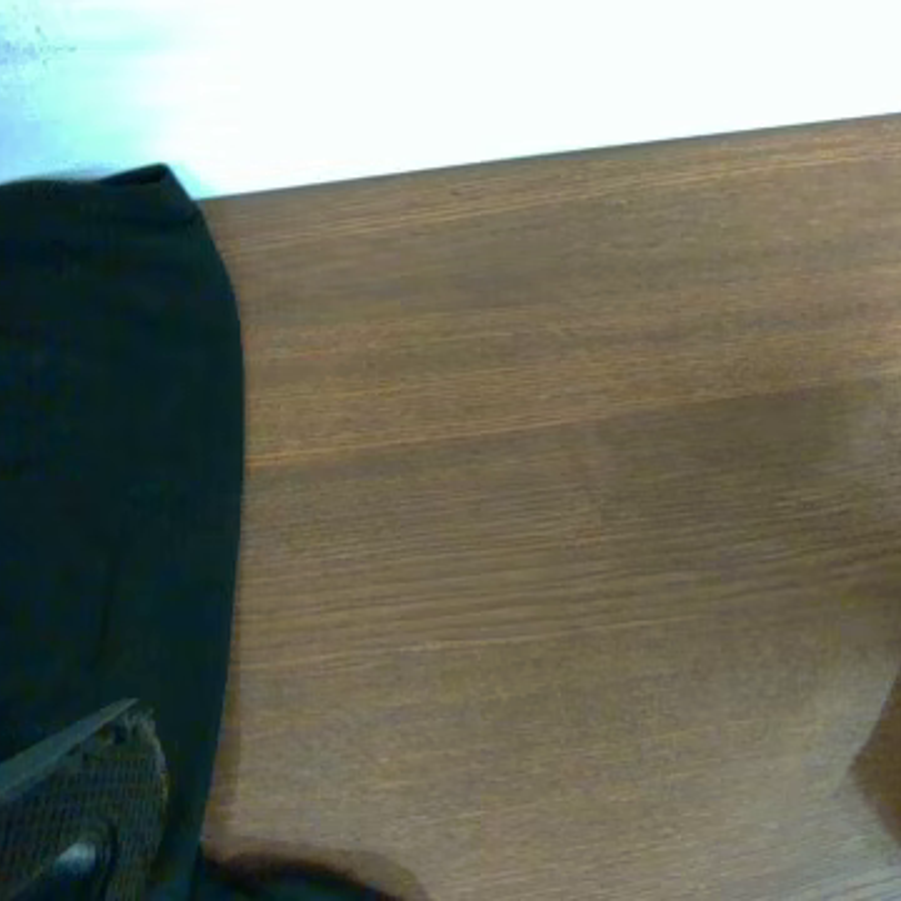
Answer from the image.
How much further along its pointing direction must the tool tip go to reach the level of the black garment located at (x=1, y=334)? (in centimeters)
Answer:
The forward offset of the black garment from the gripper's fingertips along the tool axis is 31.7 cm.
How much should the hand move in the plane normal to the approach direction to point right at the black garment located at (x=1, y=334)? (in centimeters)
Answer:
The in-plane displacement from the gripper axis to the black garment located at (x=1, y=334) amounts to 28.2 cm left and 5.3 cm down.
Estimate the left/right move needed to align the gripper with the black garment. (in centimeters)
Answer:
The left/right gap between the gripper fingers and the black garment measures 28.2 cm left.
